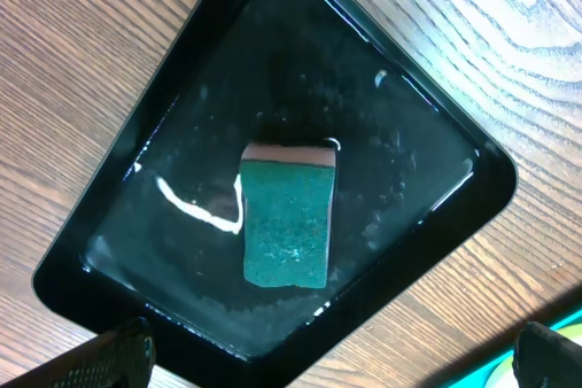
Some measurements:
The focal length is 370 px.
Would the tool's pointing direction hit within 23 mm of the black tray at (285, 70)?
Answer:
No
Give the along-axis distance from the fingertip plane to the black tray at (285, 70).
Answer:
155 mm in the pointing direction.
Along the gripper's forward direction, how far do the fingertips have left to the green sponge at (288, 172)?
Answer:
It's 128 mm.
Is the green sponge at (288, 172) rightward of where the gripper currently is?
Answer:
No
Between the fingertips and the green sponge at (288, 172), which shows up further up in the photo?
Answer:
The green sponge at (288, 172) is further up in the photo.
